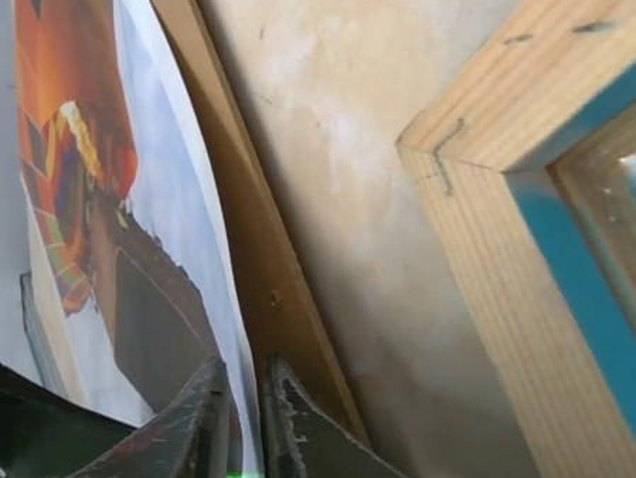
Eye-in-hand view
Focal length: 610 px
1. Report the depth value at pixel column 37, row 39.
34.6 cm
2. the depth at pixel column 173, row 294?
21.0 cm
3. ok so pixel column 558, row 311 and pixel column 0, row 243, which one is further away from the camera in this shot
pixel column 0, row 243
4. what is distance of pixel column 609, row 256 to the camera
7.6 cm
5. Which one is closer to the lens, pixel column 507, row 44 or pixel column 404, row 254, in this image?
pixel column 507, row 44
